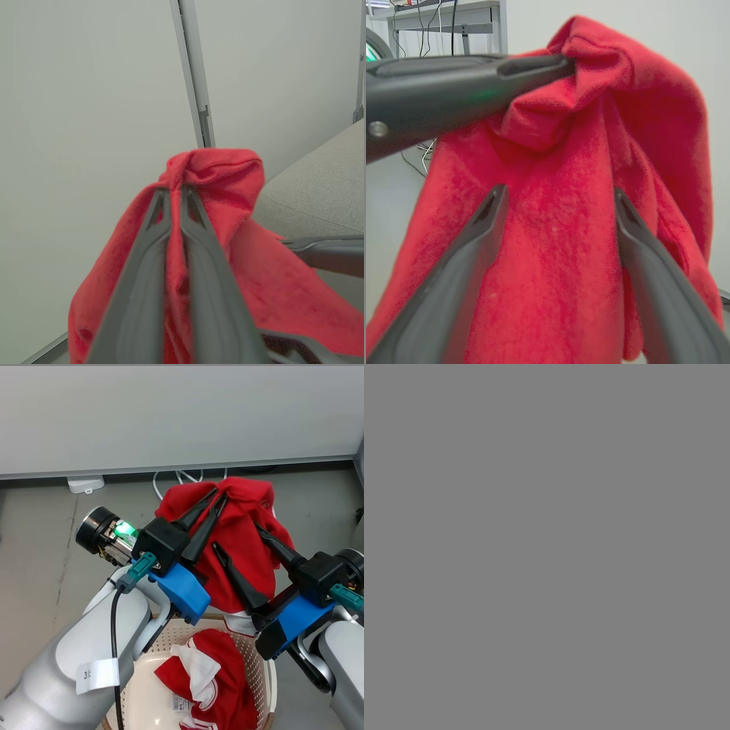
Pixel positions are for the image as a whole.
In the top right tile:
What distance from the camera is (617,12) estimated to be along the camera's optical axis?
1.726 feet

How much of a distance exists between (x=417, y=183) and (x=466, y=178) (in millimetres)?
1226

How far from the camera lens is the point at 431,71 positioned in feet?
0.27

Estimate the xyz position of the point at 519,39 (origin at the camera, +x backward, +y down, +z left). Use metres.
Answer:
(-0.700, -0.408, 0.082)

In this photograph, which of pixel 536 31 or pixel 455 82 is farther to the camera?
pixel 536 31

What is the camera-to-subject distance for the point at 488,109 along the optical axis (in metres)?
0.09

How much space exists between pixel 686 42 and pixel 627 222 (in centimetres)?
54.6

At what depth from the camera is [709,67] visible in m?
0.46

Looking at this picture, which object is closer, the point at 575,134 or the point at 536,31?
the point at 575,134

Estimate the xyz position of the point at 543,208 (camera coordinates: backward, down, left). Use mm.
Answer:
(-103, 11, 2)

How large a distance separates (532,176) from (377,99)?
0.194ft

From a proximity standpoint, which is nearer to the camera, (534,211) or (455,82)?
(455,82)

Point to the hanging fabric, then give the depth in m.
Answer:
(561, 152), 0.103 m

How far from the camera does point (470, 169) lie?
4.03 inches

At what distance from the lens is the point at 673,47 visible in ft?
1.60

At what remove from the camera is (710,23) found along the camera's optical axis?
0.44 meters

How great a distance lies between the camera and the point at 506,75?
86 millimetres
